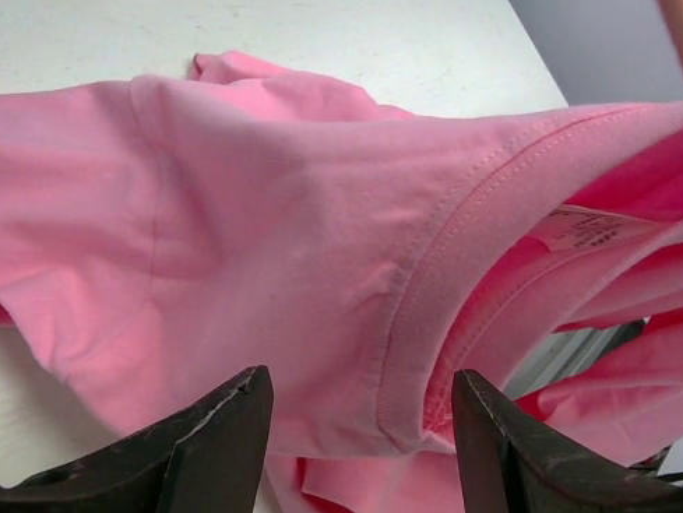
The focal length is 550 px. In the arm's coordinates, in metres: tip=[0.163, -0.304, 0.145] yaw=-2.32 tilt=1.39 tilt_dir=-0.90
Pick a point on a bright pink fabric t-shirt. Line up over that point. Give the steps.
Bright pink fabric t-shirt: pixel (173, 235)
Spot straight below the gripper: (187, 457)
Offset right in the picture ≈ -0.035 m
Offset up in the picture ≈ 0.078 m
Picture right, in the arm's axes = (cos(yaw), sin(yaw)) = (cos(-2.32), sin(-2.32)) = (-0.681, -0.732)
Picture up, in the arm's axes = (-sin(yaw), cos(yaw)) = (0.732, -0.681)
Move = offset right × picture right + offset up × picture up = -0.035 × (-0.681, -0.732) + 0.078 × (0.732, -0.681) = (0.081, -0.027) m
New position = tip + move = (0.163, -0.304) + (0.081, -0.027) = (0.244, -0.331) m
Length of the move = √(0.081² + (-0.027)²) = 0.085 m
Lined up before the move (within 0.02 m)? 0.085 ≥ 0.02, so no
